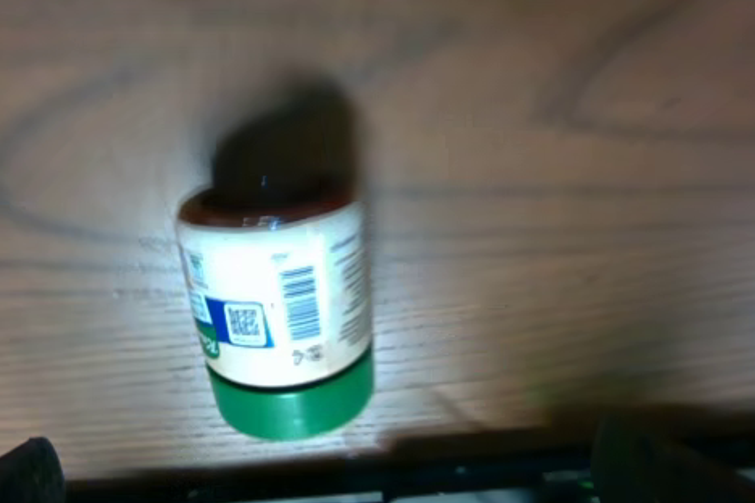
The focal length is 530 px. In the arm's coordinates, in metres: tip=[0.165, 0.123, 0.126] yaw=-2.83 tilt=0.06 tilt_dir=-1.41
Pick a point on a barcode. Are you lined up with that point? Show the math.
Barcode: pixel (299, 278)
Going straight down, the gripper lands at: (313, 304)
Error right in the picture: about -0.005 m
Error up in the picture: about 0.009 m
Picture right, in the arm's axes = (cos(yaw), sin(yaw)) = (cos(-2.83), sin(-2.83)) = (-0.952, -0.307)
Picture up, in the arm's axes = (-sin(yaw), cos(yaw)) = (0.307, -0.952)
Move = error right * picture right + error up * picture up = -0.005 * (-0.952, -0.307) + 0.009 * (0.307, -0.952) = (0.008, -0.007) m
Target = tip + move = (0.165, 0.123) + (0.008, -0.007) = (0.173, 0.116) m
Length of the move = sqrt(0.008^2 + (-0.007)^2) = 0.011 m
Lined up (within 0.02 m)? 0.011 < 0.02, so yes
